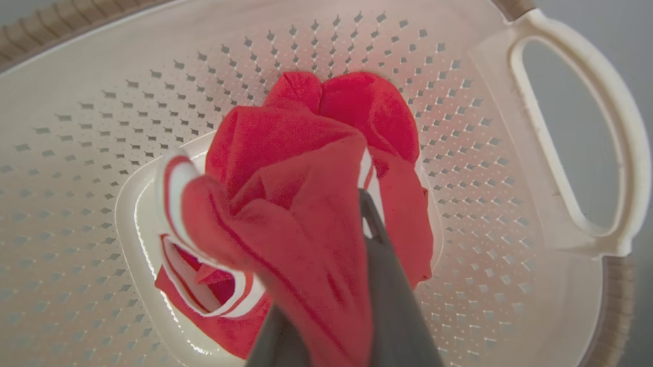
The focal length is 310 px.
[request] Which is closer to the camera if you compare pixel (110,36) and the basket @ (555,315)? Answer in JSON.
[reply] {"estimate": "pixel (110,36)"}
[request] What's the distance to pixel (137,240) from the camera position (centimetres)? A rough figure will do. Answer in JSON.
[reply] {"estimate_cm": 24}
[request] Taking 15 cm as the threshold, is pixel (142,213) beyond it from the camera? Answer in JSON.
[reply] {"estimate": true}
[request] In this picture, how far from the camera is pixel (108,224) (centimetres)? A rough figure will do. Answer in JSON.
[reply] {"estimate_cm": 21}
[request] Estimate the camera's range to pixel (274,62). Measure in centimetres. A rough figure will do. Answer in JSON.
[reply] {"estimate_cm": 20}
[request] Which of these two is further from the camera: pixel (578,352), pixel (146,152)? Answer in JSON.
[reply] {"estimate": "pixel (146,152)"}
